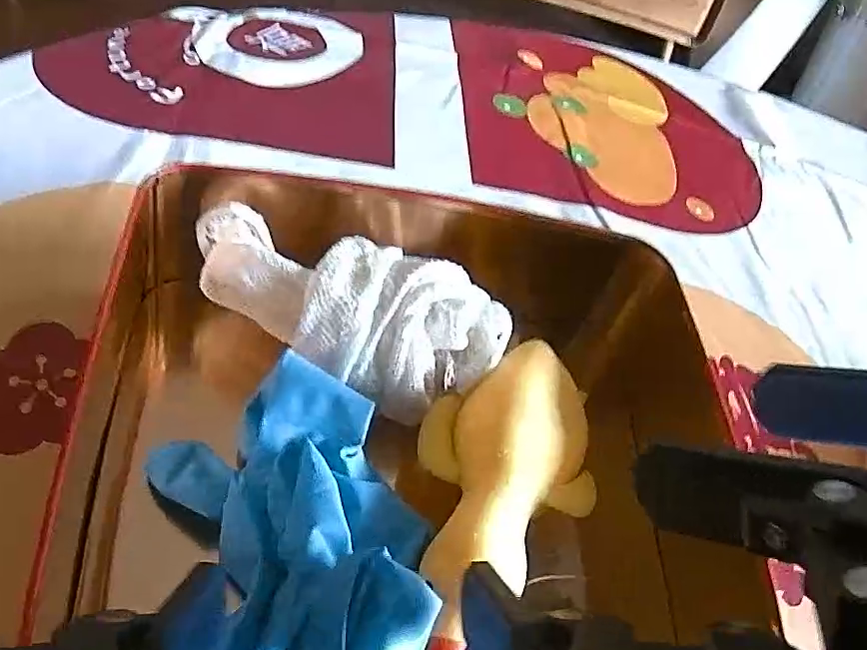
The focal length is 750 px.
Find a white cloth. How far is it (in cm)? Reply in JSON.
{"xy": [404, 327], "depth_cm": 21.8}
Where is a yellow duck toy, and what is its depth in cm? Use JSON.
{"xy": [509, 440], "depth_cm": 20.7}
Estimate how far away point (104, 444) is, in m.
0.208
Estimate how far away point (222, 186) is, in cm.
23.6
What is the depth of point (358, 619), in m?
0.167
